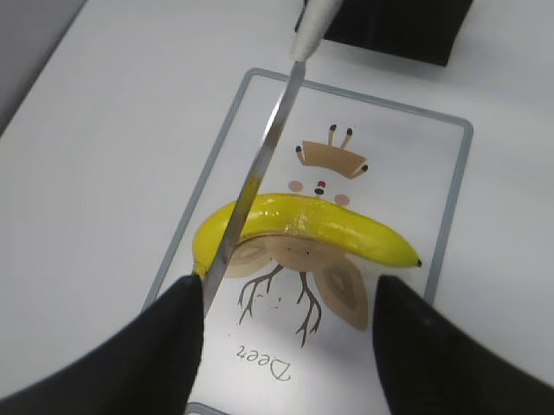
Q: Along the approach vector, what's the offset from the TCP to the banana? Answer in centimeters. Digits only.
A: 20.9
Q: am i left of the banana
A: yes
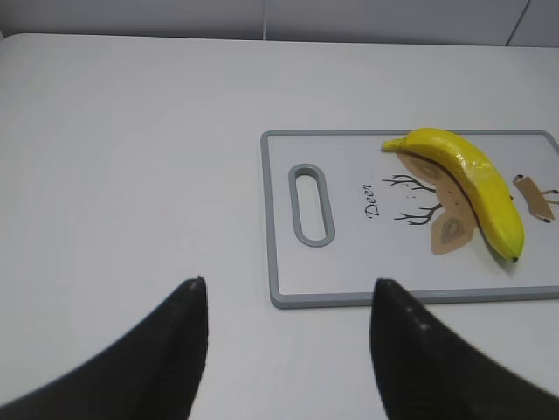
Q: Along the approach vector, what's the offset from the TCP to the board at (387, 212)? Answer in centimeters. Digits only.
A: 31.0
Q: am i left of the banana
A: yes
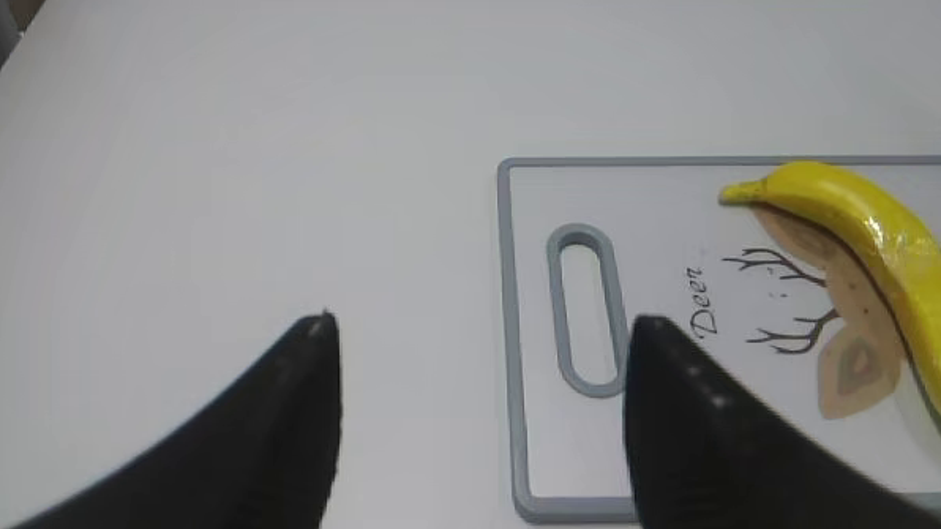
Q: Along the approach vector, what's the offset from the TCP to the banana? Answer in centimeters. Digits only.
A: 29.0
Q: am i left of the banana
A: yes
